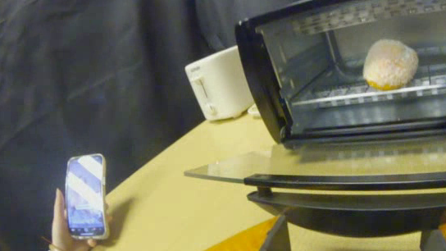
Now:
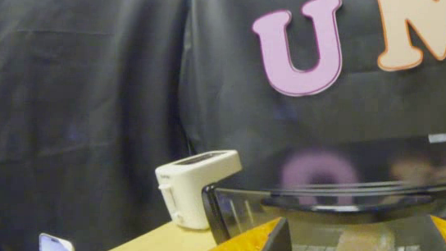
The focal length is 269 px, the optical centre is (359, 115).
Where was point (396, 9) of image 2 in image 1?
out of view
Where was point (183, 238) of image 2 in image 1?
[215, 134]
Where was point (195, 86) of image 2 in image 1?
[212, 0]
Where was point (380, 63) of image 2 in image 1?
out of view
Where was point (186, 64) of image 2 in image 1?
out of view
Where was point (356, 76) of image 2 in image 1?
out of view
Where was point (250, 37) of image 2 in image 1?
out of view
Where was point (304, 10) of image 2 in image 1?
out of view
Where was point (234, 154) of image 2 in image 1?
hidden
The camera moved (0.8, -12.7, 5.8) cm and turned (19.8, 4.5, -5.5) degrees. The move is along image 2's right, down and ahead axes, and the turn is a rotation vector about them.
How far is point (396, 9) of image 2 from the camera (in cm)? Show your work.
Match in image 1: out of view, so can't triangulate
Depth by eye ≈ 66.4 cm
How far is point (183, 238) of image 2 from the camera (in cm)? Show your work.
Match in image 1: (215, 134)
Lens distortion: too large to triangulate
Depth by eye ≈ 43.4 cm
